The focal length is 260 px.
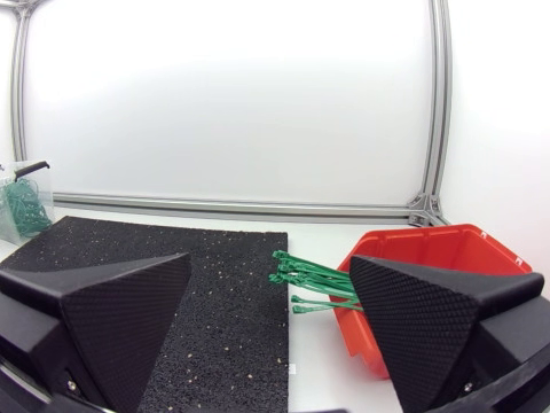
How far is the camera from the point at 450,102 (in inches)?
19.23

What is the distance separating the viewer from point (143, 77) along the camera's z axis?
0.546m

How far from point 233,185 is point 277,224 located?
149mm

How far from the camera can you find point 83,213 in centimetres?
60.7

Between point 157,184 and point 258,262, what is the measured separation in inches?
15.28

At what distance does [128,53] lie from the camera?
0.520 metres

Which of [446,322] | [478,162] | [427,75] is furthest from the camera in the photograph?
[427,75]

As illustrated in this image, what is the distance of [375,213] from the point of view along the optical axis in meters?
0.612

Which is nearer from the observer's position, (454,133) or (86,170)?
(454,133)

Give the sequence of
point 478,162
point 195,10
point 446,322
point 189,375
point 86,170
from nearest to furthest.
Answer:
point 446,322
point 189,375
point 478,162
point 195,10
point 86,170

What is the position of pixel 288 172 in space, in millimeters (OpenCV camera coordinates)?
(32, -82, 627)

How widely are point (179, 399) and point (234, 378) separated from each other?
0.064m

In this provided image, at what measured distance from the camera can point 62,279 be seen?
45 millimetres

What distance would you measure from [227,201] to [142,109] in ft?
1.083

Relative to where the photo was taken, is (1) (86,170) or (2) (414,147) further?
(1) (86,170)

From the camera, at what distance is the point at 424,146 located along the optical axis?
22.93 inches

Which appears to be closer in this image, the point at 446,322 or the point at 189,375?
the point at 446,322

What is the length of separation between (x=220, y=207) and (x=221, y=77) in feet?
1.019

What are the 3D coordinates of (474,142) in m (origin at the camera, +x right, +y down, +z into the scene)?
(0.424, -0.128, 0.420)

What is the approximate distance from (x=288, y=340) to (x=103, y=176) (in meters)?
0.681

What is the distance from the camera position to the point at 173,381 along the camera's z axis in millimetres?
212

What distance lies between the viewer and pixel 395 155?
59.7 centimetres

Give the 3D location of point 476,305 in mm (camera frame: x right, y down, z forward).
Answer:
(41, 21, 38)
